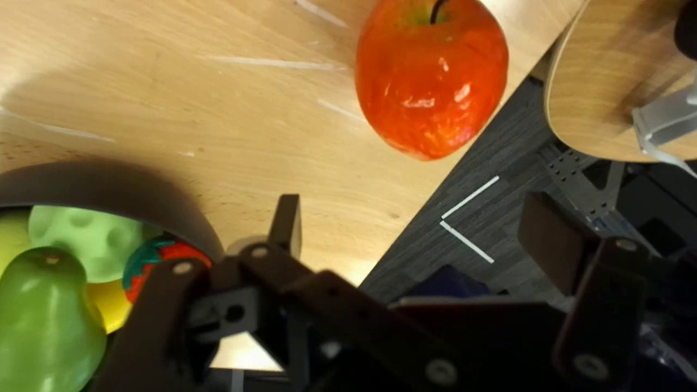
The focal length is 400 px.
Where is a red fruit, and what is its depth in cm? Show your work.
Pixel: (433, 82)
Endpoints: (355, 80), (507, 80)
Apparent size = 507 − 355 = 152 px
Actual size ≈ 6.7 cm
Depth = focal length × actual size ÷ apparent size = 400 × 6.7 ÷ 152 = 17.6 cm
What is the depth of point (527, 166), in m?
1.346
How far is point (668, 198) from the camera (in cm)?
110.9
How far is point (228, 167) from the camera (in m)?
0.260
